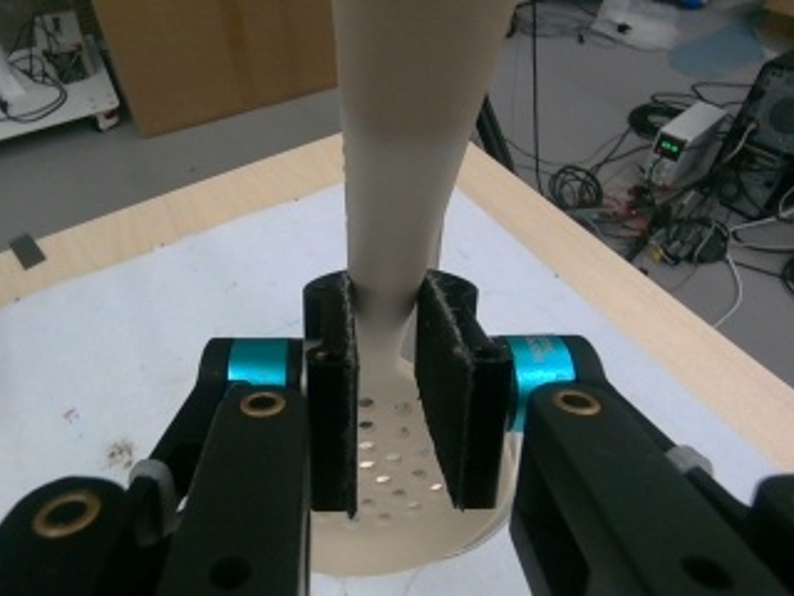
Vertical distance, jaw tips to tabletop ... 0.219 metres.
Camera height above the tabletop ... 0.308 metres.
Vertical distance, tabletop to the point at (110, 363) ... 0.000 metres.
